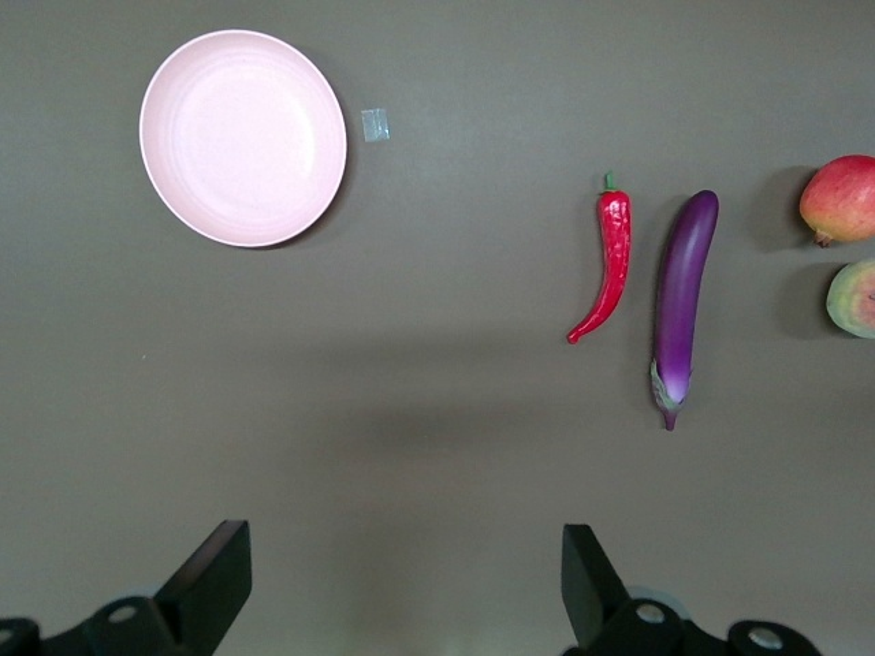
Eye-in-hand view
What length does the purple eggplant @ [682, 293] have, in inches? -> ~8.9in
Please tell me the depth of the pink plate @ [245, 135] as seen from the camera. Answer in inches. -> ~20.4in
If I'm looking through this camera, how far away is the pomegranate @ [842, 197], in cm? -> ~48.8cm
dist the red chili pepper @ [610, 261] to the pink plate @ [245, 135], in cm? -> ~38.5cm
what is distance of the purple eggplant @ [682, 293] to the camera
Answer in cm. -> ~52.5cm
